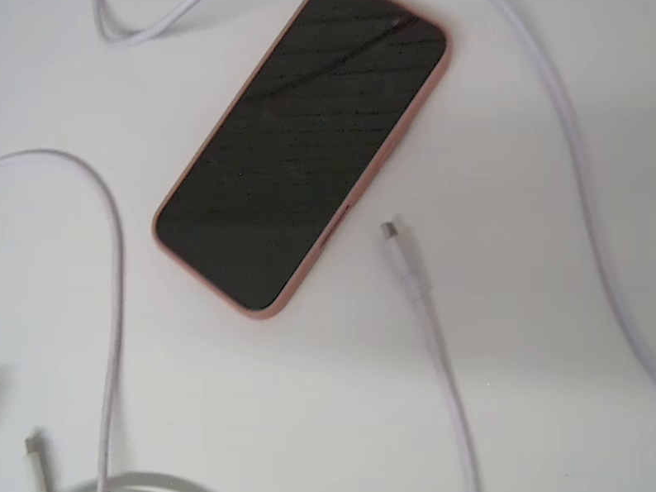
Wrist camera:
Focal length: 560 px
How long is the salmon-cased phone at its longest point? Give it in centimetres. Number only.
15.6
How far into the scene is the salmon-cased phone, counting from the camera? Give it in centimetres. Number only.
25.9
